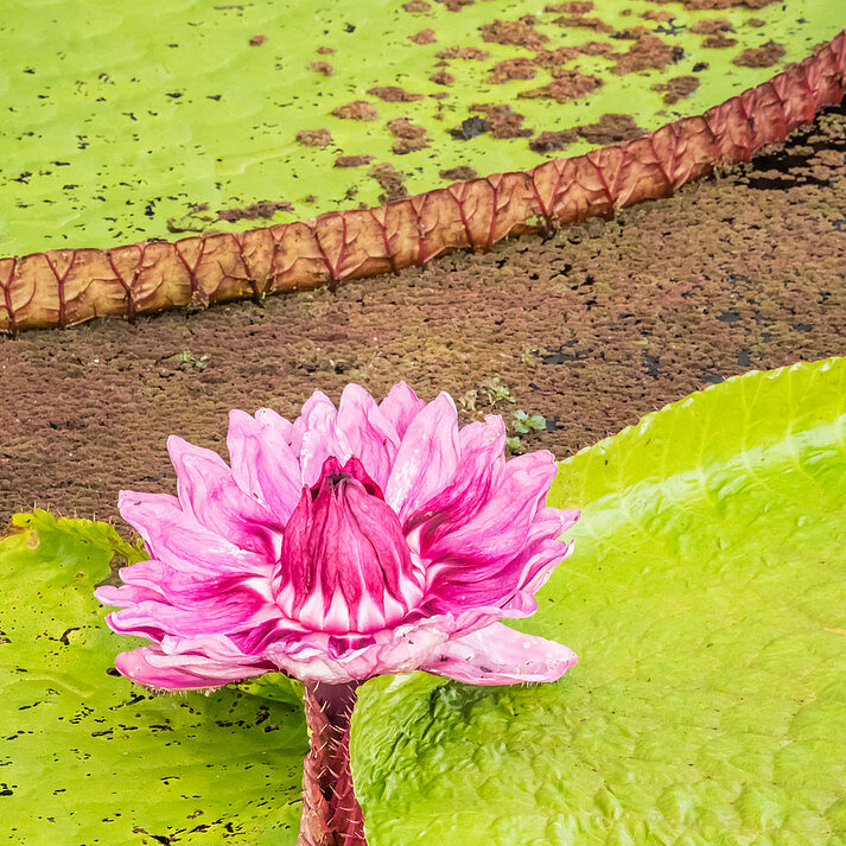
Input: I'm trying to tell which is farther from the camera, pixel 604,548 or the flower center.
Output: Pixel 604,548 is further.
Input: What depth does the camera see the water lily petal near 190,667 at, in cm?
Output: Its depth is about 112.1 cm.
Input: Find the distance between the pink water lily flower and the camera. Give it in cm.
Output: About 109.5 cm.
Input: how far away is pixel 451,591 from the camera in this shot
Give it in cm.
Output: Around 115.0 cm.
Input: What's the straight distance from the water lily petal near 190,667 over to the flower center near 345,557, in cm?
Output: Roughly 10.5 cm.
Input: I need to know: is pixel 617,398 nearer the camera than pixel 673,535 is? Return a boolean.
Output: False
